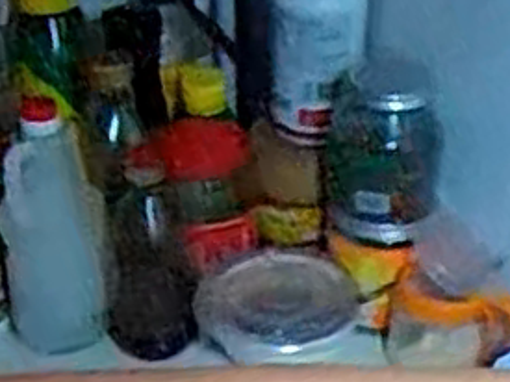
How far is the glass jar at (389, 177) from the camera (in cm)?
99.0
